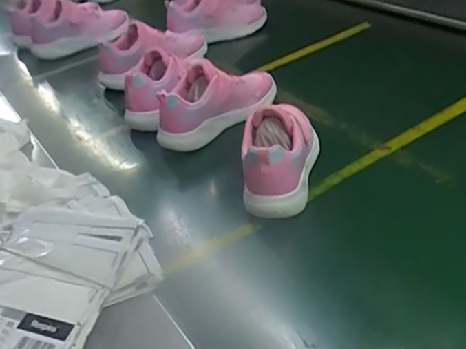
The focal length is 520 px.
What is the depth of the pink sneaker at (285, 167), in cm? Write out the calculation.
Edge pixels: (281, 103), (281, 218)
Real size across the line of sight ≈ 14.8 cm
Size in pixels = 218 − 103 = 115 px
Depth = focal length × real size ÷ size in pixels = 520 × 14.8 ÷ 115 = 66.9 cm
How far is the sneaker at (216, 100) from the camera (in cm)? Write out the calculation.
Edge pixels: (159, 144), (269, 73)
Real size across the line of sight ≈ 20.7 cm
Size in pixels = √((269 − 159)² + (144 − 73)²) = 131 px
Depth = focal length × real size ÷ size in pixels = 520 × 20.7 ÷ 131 = 82.2 cm
